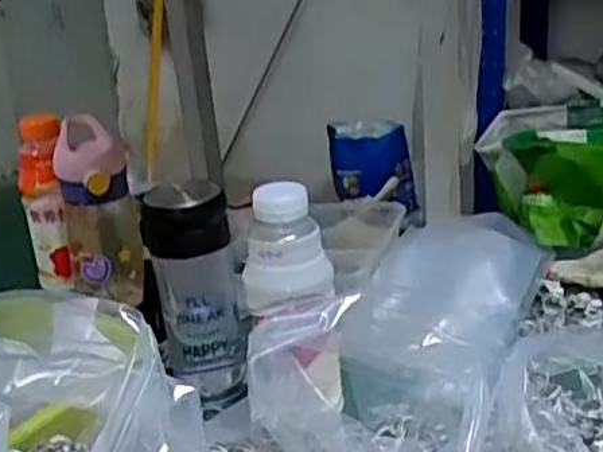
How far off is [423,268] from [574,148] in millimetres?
1120

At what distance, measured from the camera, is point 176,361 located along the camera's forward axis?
68.0 centimetres

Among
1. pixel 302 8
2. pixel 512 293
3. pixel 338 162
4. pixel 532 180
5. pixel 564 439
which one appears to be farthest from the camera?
pixel 302 8

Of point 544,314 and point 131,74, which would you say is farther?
point 131,74

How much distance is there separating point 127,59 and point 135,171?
41.1 cm

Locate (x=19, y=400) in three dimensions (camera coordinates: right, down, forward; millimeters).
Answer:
(-156, 97, 439)

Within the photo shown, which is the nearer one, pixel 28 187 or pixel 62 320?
pixel 62 320

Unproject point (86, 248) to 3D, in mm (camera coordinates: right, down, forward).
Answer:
(-219, 23, 805)

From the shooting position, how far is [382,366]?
2.148ft

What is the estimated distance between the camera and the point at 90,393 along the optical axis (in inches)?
17.86

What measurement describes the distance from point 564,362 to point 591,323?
188mm

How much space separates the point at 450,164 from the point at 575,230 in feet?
3.434

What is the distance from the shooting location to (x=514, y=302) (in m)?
0.739

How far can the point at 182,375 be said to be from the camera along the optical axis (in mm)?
677

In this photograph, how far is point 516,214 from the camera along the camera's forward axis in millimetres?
1880

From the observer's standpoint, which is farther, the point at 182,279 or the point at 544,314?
the point at 544,314

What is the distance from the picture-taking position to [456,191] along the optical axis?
88.0cm

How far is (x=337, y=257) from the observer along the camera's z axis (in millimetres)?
844

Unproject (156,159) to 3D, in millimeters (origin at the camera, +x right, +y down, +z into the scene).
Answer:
(-448, -206, 2434)

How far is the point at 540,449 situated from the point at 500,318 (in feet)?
0.762

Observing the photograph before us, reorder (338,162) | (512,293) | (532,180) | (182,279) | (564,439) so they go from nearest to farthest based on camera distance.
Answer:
(564,439)
(182,279)
(512,293)
(532,180)
(338,162)

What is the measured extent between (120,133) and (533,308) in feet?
7.095

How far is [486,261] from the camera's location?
0.744 m
